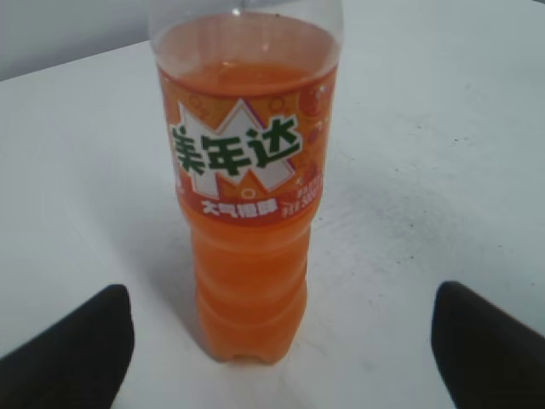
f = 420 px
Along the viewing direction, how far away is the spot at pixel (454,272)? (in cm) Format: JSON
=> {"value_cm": 26.3}
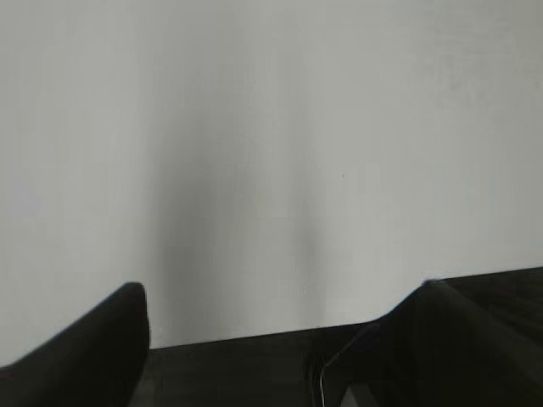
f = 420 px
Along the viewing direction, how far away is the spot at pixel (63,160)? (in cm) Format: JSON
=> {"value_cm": 33.5}
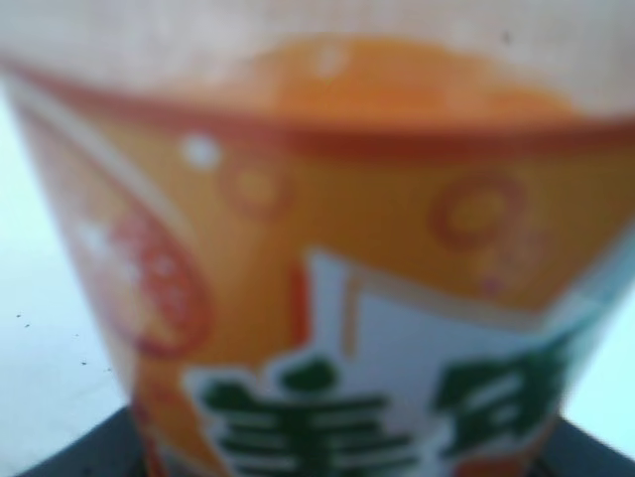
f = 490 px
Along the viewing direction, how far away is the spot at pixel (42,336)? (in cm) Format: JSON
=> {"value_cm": 20.7}
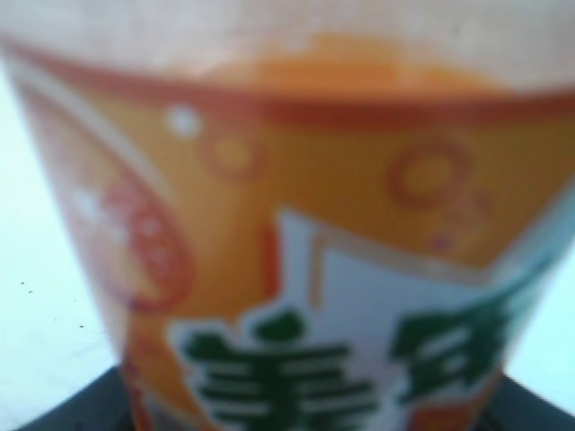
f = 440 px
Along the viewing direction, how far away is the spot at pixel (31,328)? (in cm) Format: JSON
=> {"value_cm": 19.6}
